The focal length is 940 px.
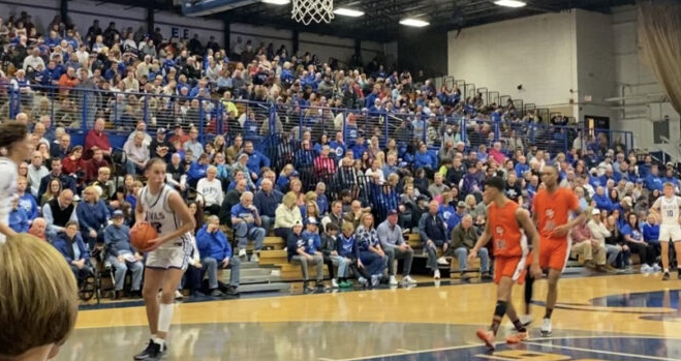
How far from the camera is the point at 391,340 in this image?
929 cm

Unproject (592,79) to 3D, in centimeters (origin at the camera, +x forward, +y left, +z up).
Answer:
(3405, -913, 367)

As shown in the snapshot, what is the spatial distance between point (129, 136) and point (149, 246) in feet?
34.7

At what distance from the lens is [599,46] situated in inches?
1360

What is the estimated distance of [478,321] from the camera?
10914 millimetres

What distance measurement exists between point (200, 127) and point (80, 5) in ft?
52.0

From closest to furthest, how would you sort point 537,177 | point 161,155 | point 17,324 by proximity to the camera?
point 17,324 → point 161,155 → point 537,177

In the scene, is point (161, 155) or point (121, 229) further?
point (161, 155)

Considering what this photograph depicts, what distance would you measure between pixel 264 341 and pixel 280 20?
28.9 m

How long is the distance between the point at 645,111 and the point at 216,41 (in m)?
15.8

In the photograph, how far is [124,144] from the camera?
701 inches

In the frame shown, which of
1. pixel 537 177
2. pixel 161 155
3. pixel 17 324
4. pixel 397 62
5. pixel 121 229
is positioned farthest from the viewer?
pixel 397 62

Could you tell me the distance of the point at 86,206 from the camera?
551 inches

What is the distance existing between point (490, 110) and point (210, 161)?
53.7ft

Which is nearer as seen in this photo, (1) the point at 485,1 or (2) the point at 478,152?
(2) the point at 478,152

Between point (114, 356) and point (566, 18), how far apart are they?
2877cm

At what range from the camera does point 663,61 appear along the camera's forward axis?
105 ft

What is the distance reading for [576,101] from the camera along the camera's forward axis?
33.3 metres

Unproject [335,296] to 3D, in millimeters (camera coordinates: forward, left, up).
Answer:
(14557, 81, -1797)

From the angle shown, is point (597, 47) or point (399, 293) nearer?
point (399, 293)

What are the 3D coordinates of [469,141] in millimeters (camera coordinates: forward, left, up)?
(26062, -3583, 1090)

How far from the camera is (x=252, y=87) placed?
22941 mm

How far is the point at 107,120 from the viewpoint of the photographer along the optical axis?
61.9ft
